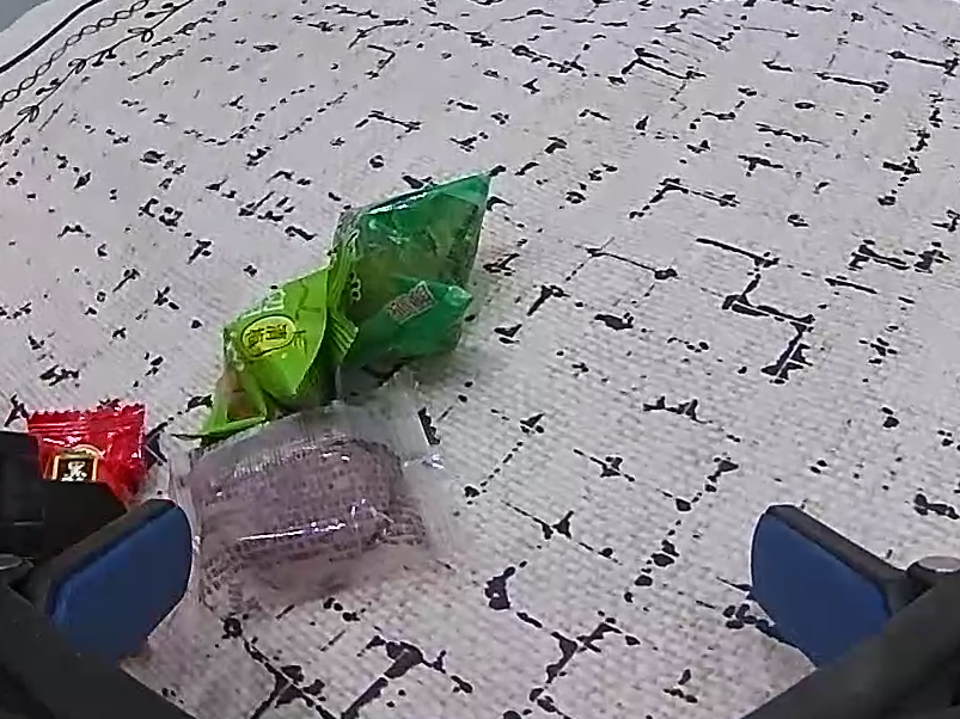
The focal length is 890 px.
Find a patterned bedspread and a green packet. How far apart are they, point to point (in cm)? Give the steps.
Patterned bedspread: at (878, 221), depth ≈ 23.5 cm
Green packet: at (407, 253), depth ≈ 21.5 cm
Gap in the image plane ≈ 13.2 cm
Depth gap = 23.5 - 21.5 = 2.0 cm
Total distance = sqrt(gap in the image plane^2 + depth gap^2) = sqrt(13.2^2 + 2.0^2) = 13.4 cm
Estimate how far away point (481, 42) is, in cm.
33.9
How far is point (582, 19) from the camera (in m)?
0.35
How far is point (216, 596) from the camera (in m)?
0.19
